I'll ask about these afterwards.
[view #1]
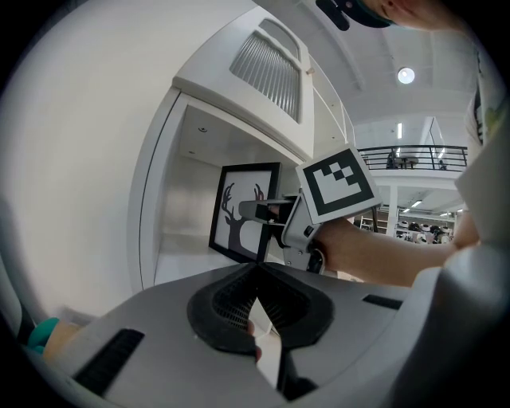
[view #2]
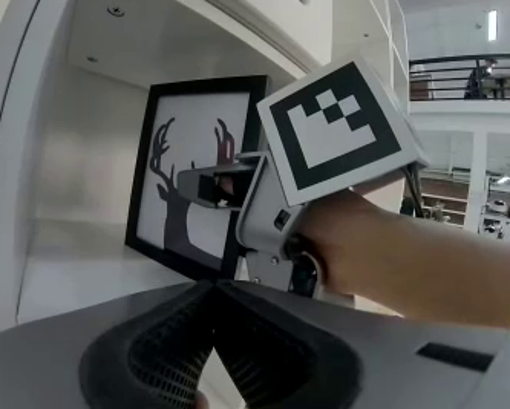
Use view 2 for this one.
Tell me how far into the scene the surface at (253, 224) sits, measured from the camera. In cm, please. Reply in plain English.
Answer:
Roughly 12.9 centimetres from the viewpoint.
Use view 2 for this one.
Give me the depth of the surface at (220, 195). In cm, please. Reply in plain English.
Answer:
It's 16.9 centimetres away.
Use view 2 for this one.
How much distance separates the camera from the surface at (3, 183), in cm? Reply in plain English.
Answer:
Roughly 7.6 centimetres.
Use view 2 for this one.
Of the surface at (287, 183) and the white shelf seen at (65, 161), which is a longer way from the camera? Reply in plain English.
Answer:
That's the white shelf seen at (65, 161).
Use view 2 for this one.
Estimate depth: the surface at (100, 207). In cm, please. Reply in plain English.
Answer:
The camera is 31.7 centimetres from the surface at (100, 207).
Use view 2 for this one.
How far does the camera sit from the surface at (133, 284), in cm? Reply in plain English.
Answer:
18.7 centimetres, roughly.
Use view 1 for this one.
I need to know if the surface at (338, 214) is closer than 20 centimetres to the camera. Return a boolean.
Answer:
True
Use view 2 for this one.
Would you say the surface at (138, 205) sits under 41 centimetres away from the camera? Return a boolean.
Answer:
True
